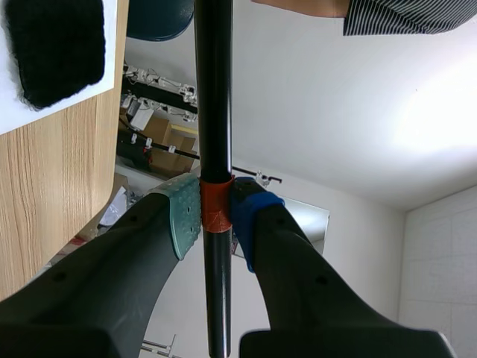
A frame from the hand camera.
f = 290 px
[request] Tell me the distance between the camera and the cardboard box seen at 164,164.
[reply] It's about 235.8 cm away.
